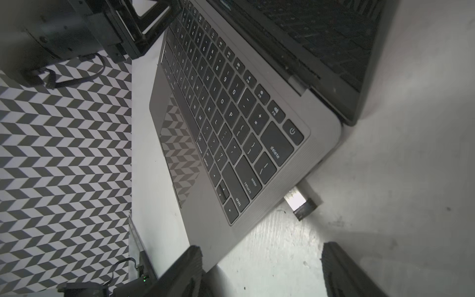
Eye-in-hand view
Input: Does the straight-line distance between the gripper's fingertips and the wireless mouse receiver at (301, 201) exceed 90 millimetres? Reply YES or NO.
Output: NO
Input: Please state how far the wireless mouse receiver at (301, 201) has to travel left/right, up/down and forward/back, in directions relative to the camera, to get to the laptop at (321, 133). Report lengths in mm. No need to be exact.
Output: 6 right; 38 up; 13 back
